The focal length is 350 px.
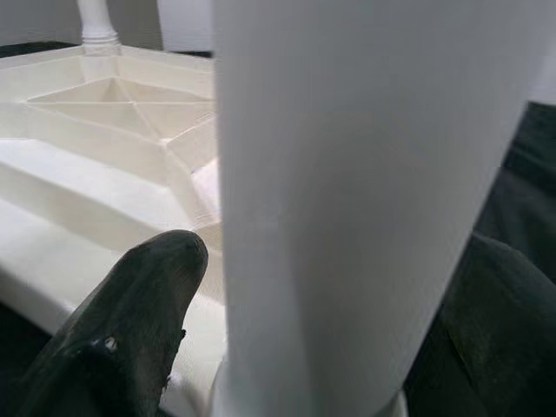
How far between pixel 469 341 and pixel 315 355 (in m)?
0.034

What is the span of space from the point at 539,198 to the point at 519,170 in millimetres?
38

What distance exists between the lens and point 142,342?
62 millimetres

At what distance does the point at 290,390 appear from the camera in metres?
0.069

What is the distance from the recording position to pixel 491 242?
0.074 meters

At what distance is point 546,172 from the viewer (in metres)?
0.278

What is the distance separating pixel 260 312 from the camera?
6.5 cm

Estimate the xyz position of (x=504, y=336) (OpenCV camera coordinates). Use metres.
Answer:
(0.042, 0.025, 0.065)

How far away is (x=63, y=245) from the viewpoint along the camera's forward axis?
0.553ft

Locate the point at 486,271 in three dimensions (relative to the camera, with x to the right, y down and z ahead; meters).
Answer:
(0.042, 0.014, 0.070)

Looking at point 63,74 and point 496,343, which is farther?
point 63,74

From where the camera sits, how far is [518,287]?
66 millimetres

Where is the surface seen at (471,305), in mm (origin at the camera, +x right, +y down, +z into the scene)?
(41, 22, 73)

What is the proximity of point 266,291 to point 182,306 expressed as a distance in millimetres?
27

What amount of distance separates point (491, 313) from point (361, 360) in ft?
0.091

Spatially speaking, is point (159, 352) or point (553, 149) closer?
point (159, 352)

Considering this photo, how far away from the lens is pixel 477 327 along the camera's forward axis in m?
0.071

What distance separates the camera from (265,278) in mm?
61

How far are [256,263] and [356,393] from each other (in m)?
0.033
